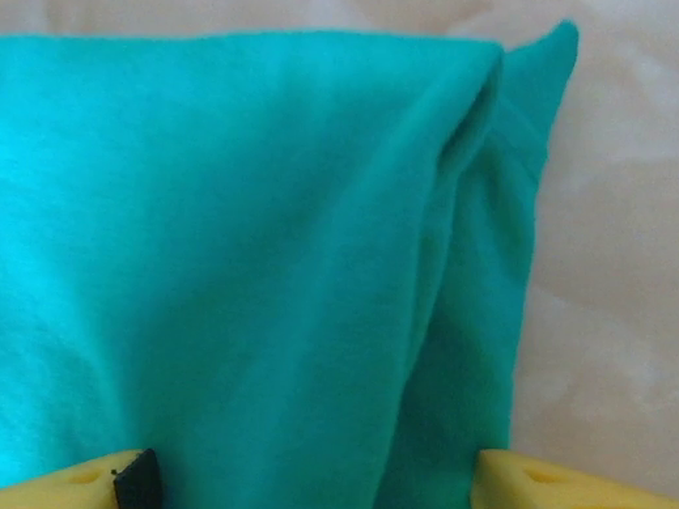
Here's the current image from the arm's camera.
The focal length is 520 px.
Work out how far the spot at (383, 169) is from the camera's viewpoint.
The camera depth at the spot at (383, 169) is 0.088 metres.
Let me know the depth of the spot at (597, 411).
The distance between the lens and the spot at (597, 411) is 0.091 metres.
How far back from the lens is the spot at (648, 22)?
In camera coordinates, the spot at (648, 22) has a depth of 0.093 metres.
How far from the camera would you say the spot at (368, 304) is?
The spot at (368, 304) sits 0.085 metres from the camera.
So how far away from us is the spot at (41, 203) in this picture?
The distance from the camera to the spot at (41, 203) comes out to 0.099 metres.
